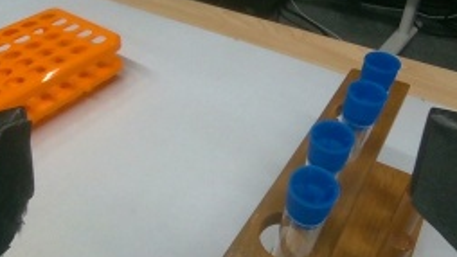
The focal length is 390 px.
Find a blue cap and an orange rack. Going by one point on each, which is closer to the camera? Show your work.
Blue cap: pixel (312, 186), depth ~ 13.5 cm
Orange rack: pixel (36, 63), depth ~ 35.6 cm
Depths: 13.5 < 35.6
Closer to the camera: blue cap
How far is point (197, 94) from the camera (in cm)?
38.2
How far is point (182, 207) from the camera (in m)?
0.277
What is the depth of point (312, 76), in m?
0.391
